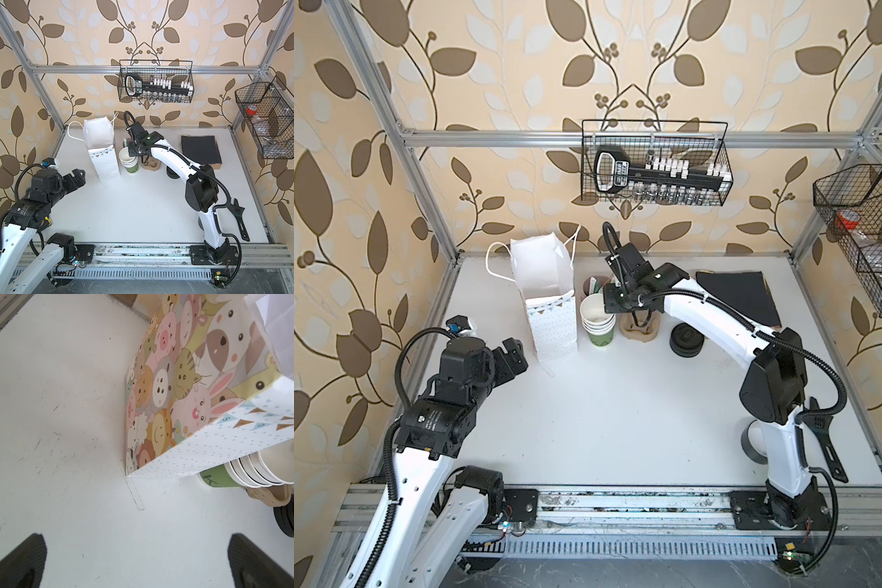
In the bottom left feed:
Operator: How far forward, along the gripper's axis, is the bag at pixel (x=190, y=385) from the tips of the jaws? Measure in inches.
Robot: around 5.0 in
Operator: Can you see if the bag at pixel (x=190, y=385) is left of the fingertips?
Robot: nope
